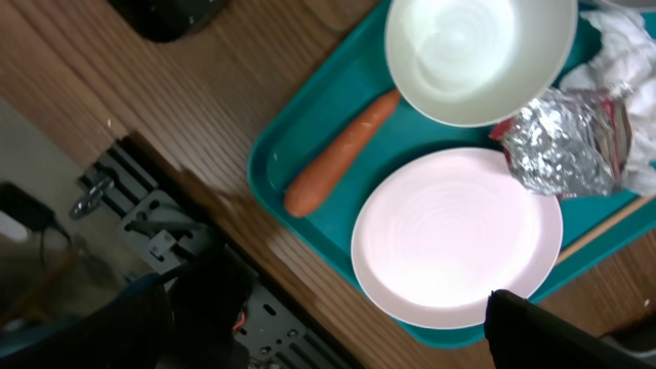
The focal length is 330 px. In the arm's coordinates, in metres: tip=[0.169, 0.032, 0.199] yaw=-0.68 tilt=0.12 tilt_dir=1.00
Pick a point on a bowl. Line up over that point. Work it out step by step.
Bowl: at (477, 51)
Spot straight below the gripper: (331, 150)
Offset right in the picture ~ 0.112 m
Offset up in the picture ~ 0.078 m
Picture right, in the arm's axes = (cos(yaw), sin(yaw)) = (cos(-0.68), sin(-0.68)) = (0.778, -0.629)
Picture up, in the arm's axes = (-sin(yaw), cos(yaw)) = (0.629, 0.778)
Move = offset right * picture right + offset up * picture up = 0.112 * (0.778, -0.629) + 0.078 * (0.629, 0.778) = (0.136, -0.010) m
New position = tip + move = (0.169, 0.032) + (0.136, -0.010) = (0.305, 0.022) m
Length of the move = sqrt(0.136**2 + (-0.010)**2) = 0.136 m
Lined up before moving (within 0.02 m)? 0.136 >= 0.02, so no
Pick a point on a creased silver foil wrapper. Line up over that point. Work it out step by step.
Creased silver foil wrapper: at (566, 137)
Spot straight below the gripper: (331, 150)
Offset right in the picture ~ 0.167 m
Offset up in the picture ~ 0.019 m
Picture right, in the arm's axes = (cos(yaw), sin(yaw)) = (cos(-0.68), sin(-0.68)) = (0.778, -0.629)
Picture up, in the arm's axes = (-sin(yaw), cos(yaw)) = (0.629, 0.778)
Move = offset right * picture right + offset up * picture up = 0.167 * (0.778, -0.629) + 0.019 * (0.629, 0.778) = (0.142, -0.090) m
New position = tip + move = (0.169, 0.032) + (0.142, -0.090) = (0.311, -0.058) m
Length of the move = sqrt(0.142**2 + (-0.090)**2) = 0.168 m
Lined up before moving (within 0.02 m)? 0.168 >= 0.02, so no
